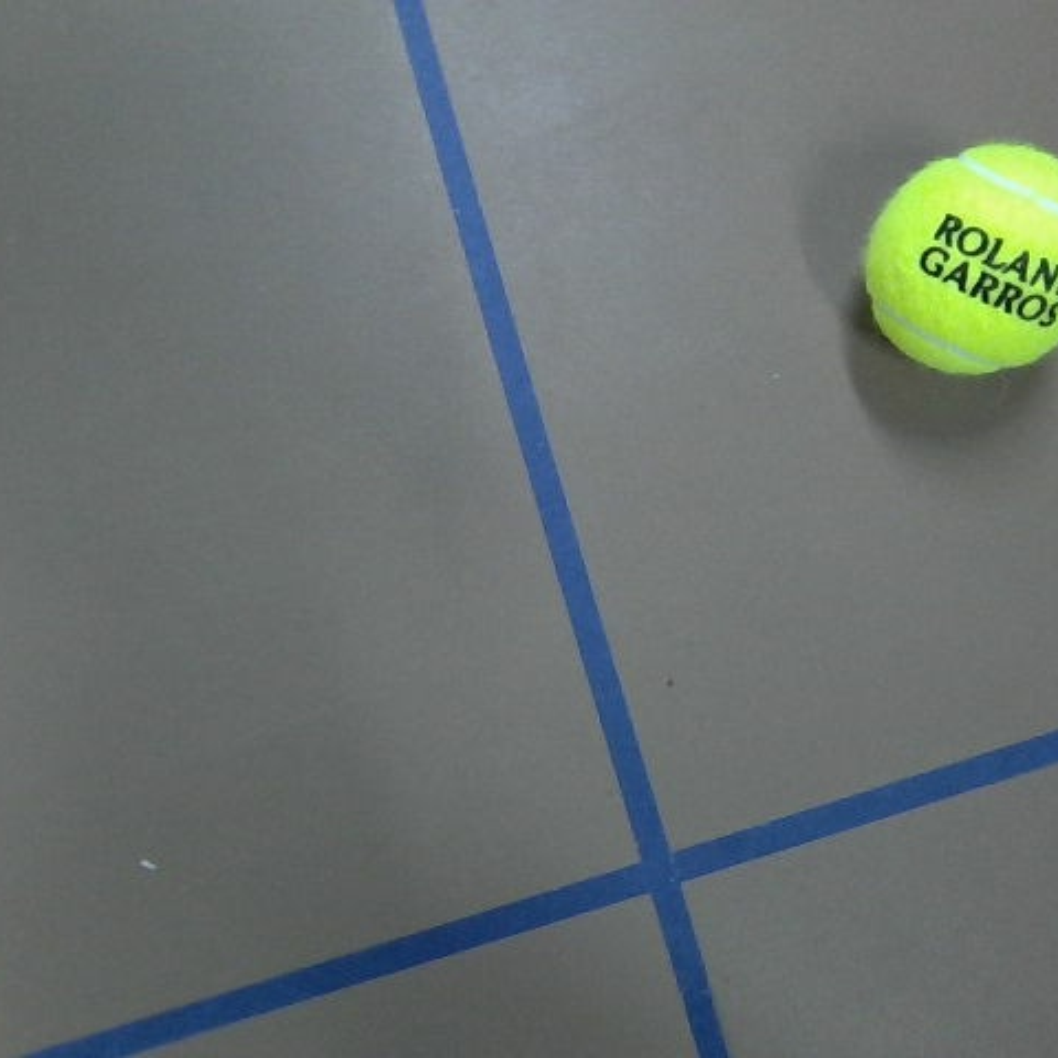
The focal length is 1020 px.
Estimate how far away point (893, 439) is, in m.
0.348
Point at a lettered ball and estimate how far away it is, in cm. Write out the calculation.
Location: (988, 258)
Edge pixels: (966, 151), (1009, 367)
Apparent span = √((1009 - 966)² + (367 - 151)²) = 220 px
Actual span ≈ 6.6 cm
Distance = focal length · actual span / apparent span = 1020 · 6.6 / 220 = 30.6 cm
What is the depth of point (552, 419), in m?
0.350
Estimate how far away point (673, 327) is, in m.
0.353
